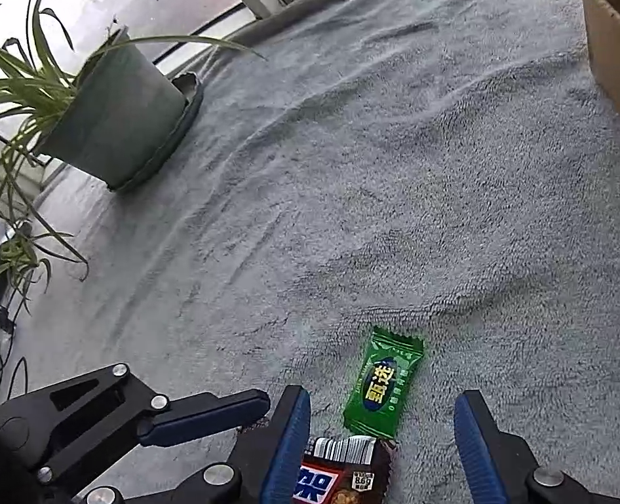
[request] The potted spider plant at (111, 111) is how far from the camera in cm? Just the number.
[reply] 31.7
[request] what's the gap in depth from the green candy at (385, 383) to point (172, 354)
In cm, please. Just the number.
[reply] 9.4
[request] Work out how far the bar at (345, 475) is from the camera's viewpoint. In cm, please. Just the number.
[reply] 13.7
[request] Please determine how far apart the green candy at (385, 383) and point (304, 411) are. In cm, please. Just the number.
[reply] 5.9
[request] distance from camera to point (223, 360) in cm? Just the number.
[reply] 21.7
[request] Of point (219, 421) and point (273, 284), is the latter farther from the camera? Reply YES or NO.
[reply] YES.
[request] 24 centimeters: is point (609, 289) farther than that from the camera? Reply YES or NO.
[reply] NO.
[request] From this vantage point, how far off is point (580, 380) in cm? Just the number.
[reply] 11.4
